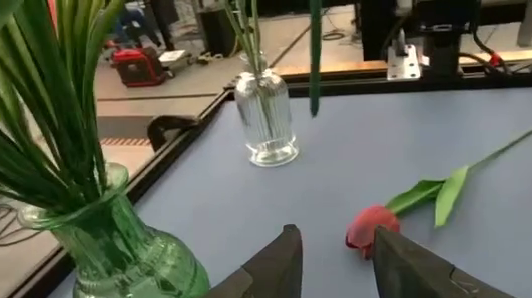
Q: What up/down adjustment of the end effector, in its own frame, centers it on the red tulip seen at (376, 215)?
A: 6.0 cm down.
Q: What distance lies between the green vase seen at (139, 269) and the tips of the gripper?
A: 12.4 cm.
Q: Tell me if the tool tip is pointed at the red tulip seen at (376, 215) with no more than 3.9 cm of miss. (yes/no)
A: No.
